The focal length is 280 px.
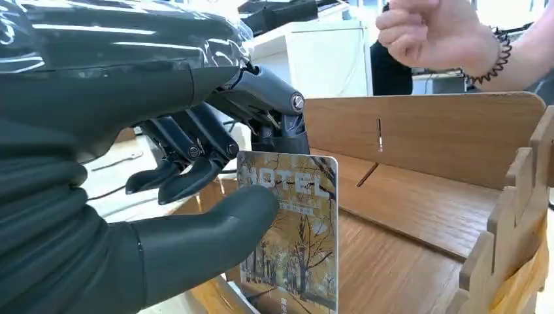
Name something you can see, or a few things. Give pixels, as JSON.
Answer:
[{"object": "card", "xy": [294, 228]}]

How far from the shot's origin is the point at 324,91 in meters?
0.566
